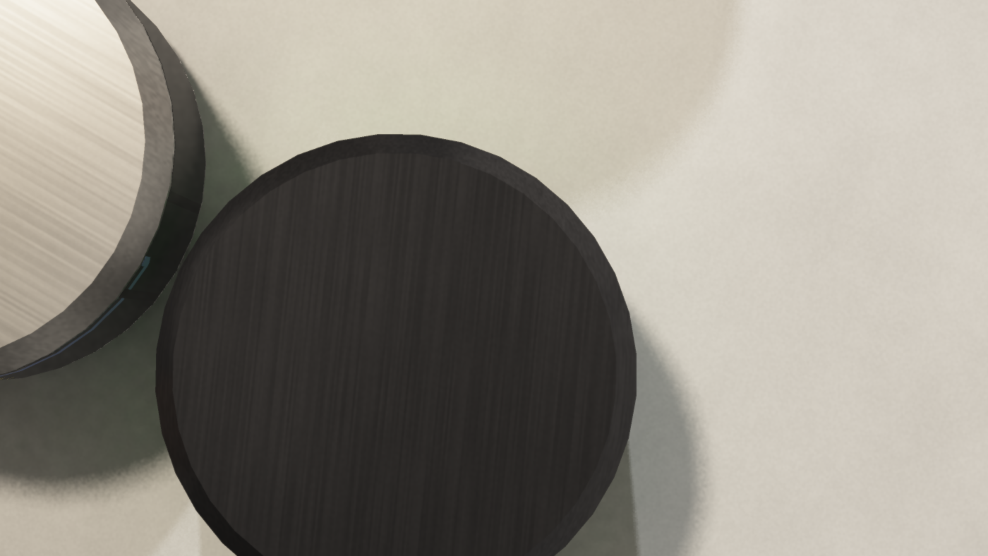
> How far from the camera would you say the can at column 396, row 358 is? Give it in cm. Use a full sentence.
The can at column 396, row 358 is at a depth of 23 cm.
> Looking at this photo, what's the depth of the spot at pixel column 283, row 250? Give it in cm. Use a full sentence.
The depth of the spot at pixel column 283, row 250 is 23 cm.
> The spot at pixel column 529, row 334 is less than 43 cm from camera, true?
yes
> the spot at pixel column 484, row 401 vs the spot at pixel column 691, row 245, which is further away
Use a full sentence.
Of the spot at pixel column 484, row 401 and the spot at pixel column 691, row 245, the camera is farther from the spot at pixel column 691, row 245.
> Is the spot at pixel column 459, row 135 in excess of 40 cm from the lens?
no
